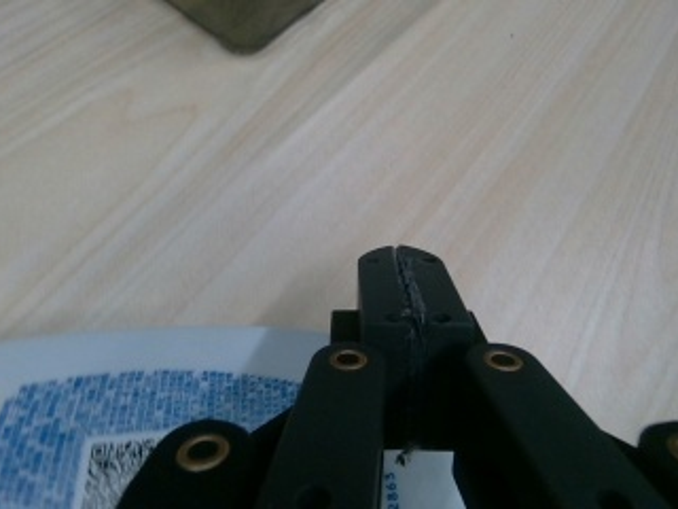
Query: For this image, is the camera closer to the bin at (240, 22) or not, when compared with point (261, 406)? Return JSON.
Result: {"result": false}
Query: How far off is point (348, 283) from whoever took this picture, in mm? Roughly is fine. Return JSON.
Result: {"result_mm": 144}
Query: Straight-line distance, point (435, 28) to the bin at (240, 22), in mm? Roughly is fine. Return JSON.
Result: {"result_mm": 83}
Query: Estimate the camera's range to point (39, 22). (Unit: mm) Roughly is fine. Return JSON.
Result: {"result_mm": 169}
